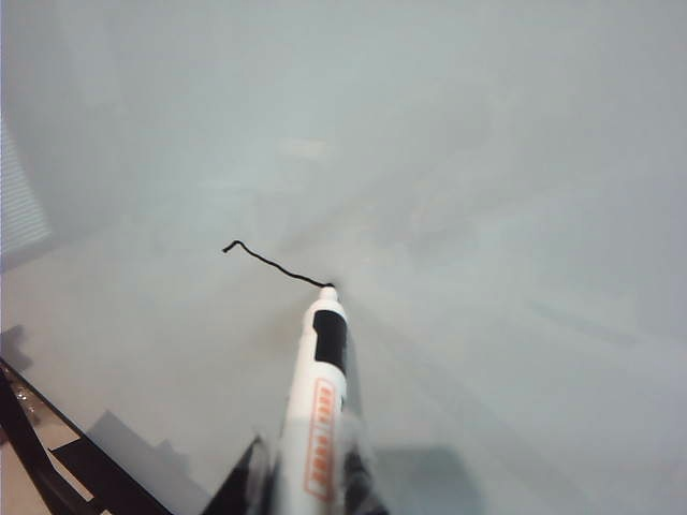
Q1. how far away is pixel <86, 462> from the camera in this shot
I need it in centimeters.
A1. Roughly 55.1 cm.

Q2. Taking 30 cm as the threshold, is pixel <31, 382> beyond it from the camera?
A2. Yes.

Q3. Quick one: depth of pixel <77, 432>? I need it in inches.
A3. Roughly 22.7 in.

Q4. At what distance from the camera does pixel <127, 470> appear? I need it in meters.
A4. Roughly 0.527 m.

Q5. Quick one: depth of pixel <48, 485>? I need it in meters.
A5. Roughly 0.946 m.

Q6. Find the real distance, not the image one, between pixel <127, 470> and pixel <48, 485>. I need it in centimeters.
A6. Roughly 58.3 cm.

